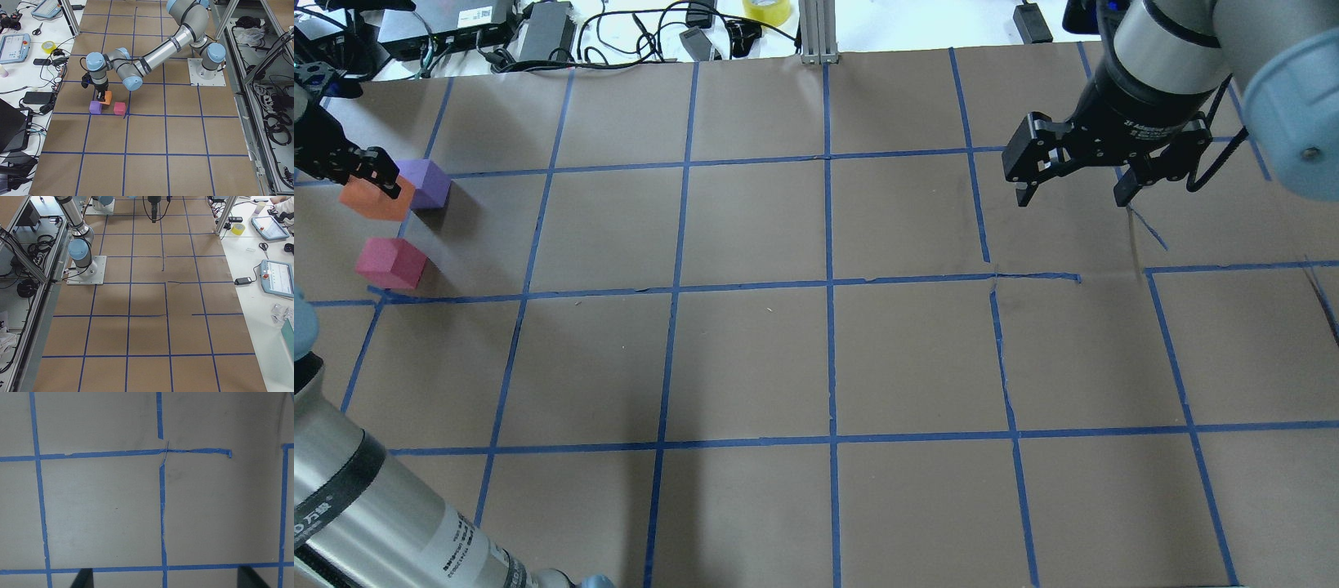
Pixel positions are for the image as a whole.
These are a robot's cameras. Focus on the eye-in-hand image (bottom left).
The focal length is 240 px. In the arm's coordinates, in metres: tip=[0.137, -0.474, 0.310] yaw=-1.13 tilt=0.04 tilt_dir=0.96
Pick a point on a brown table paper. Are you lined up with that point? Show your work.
Brown table paper: pixel (100, 512)
Where the gripper would land: (157, 505)
Gap right in the image ≈ -0.116 m
Gap up in the image ≈ -0.013 m
Image right, in the arm's axes = (cos(yaw), sin(yaw)) = (cos(-1.13), sin(-1.13)) = (0.427, -0.904)
Image up, in the arm's axes = (-sin(yaw), cos(yaw)) = (0.904, 0.427)
Move = gap right * image right + gap up * image up = -0.116 * (0.427, -0.904) + (-0.013) * (0.904, 0.427) = (-0.061, 0.099) m
Target = tip + move = (0.137, -0.474) + (-0.061, 0.099) = (0.076, -0.375) m
Length of the move = sqrt((-0.061)^2 + 0.099^2) = 0.116 m
Lined up (within 0.02 m)? 0.116 >= 0.02, so no
